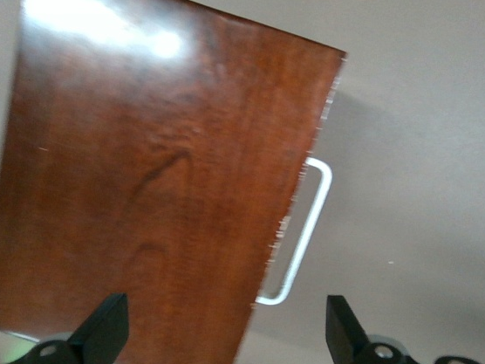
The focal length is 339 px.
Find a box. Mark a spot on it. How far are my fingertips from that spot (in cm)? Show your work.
Where the fingertips would meet: at (226, 312), depth ≈ 16.4 cm
Box: at (149, 190), depth ≈ 29.3 cm
Ahead = object depth - fingertip depth = 29.3 - 16.4 = 12.9 cm
Right of the fingertips ≈ -7.5 cm
Down from the fingertips ≈ -5.7 cm
Total distance = √(ahead² + right² + down²) = √(12.9² + (-7.5)² + (-5.7)²) = 16.0 cm
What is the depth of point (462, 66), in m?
0.453
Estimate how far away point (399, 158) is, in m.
0.482
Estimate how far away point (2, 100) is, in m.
0.505
